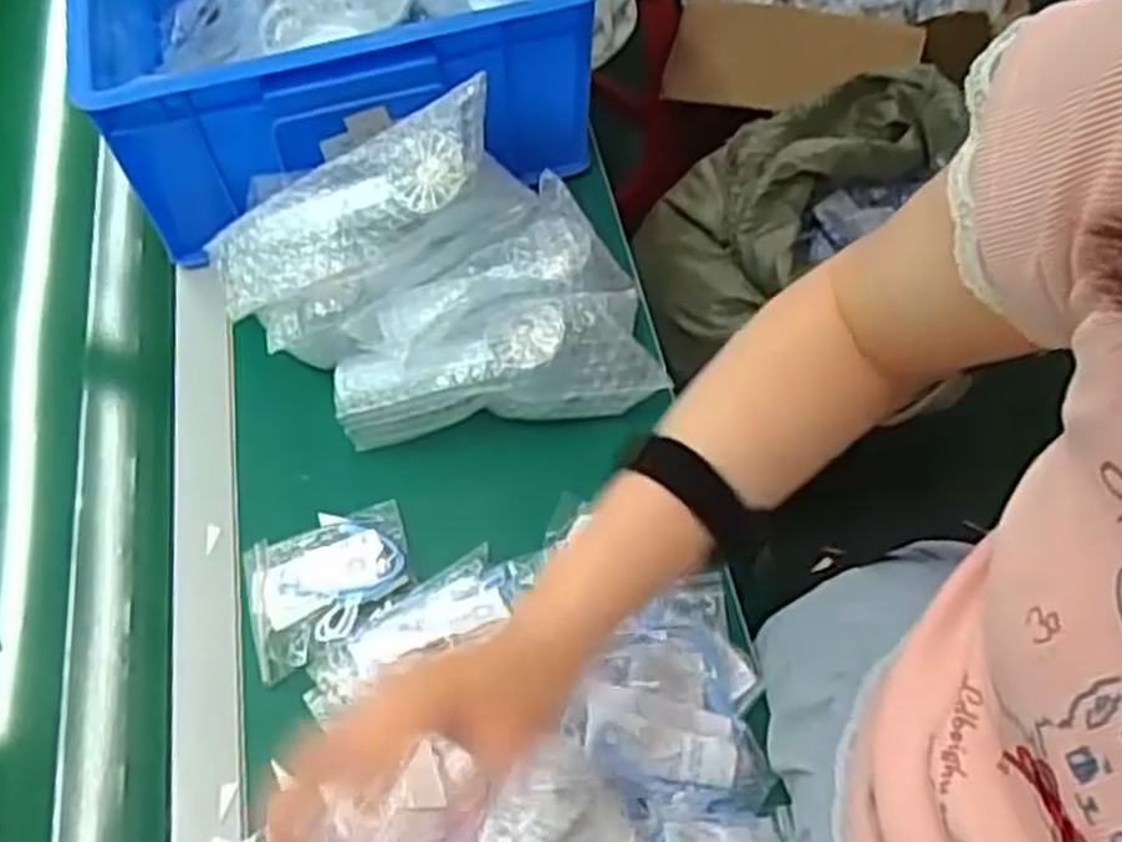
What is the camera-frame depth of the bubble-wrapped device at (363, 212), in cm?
62.1
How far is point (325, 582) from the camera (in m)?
0.58
